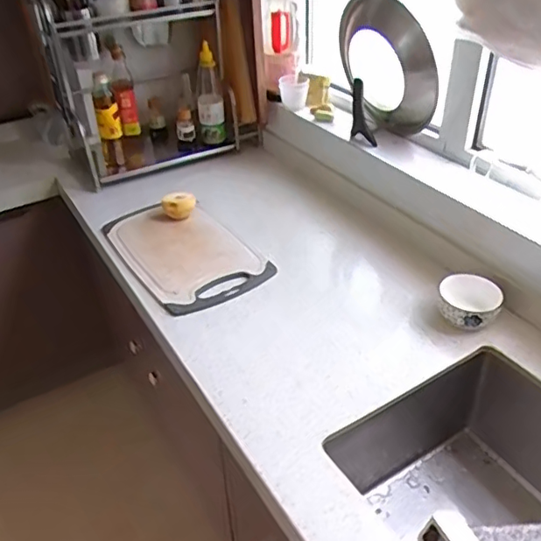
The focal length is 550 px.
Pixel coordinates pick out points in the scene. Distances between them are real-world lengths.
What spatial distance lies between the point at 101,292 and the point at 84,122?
491mm

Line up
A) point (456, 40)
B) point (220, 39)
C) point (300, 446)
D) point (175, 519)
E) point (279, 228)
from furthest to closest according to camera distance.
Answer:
point (175, 519) → point (220, 39) → point (279, 228) → point (456, 40) → point (300, 446)

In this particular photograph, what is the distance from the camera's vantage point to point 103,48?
1.436 m

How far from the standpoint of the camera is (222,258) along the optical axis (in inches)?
42.40

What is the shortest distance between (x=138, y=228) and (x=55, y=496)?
1014 mm

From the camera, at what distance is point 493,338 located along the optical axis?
2.993 ft

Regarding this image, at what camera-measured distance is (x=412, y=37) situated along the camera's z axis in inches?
43.05

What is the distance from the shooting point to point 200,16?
1407 mm

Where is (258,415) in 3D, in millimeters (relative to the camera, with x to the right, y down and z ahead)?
(-17, 210, 802)

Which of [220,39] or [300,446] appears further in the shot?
[220,39]

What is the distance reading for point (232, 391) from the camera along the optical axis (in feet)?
2.743

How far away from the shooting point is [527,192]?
944 millimetres

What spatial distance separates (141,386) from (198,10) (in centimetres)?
105.8

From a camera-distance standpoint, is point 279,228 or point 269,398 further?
point 279,228

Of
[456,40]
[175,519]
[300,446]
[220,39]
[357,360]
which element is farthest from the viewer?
[175,519]

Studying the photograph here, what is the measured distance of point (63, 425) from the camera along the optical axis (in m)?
1.682

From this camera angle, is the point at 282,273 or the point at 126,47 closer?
the point at 282,273

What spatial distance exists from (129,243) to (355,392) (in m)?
0.595

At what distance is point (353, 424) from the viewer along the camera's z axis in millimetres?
789

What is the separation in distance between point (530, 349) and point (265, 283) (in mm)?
470

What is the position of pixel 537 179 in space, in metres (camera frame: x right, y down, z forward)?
(0.452, -0.153, 0.936)

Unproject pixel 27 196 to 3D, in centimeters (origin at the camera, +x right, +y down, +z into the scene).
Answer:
(-62.5, -19.0, 142.5)

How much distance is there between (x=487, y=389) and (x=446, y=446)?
13.0 centimetres
